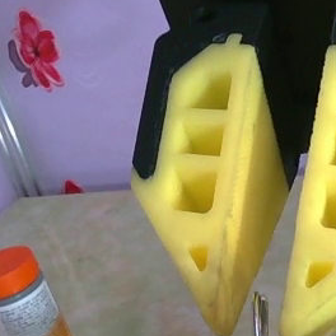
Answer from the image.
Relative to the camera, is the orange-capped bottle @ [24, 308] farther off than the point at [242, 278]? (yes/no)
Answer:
Yes.
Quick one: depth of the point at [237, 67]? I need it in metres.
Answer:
0.11 metres.
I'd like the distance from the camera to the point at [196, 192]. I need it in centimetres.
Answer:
12 centimetres.
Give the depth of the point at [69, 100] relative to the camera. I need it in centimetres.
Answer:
83 centimetres.
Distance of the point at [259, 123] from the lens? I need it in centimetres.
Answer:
12 centimetres.
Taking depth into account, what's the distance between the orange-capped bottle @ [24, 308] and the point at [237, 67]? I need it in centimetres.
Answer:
36 centimetres.
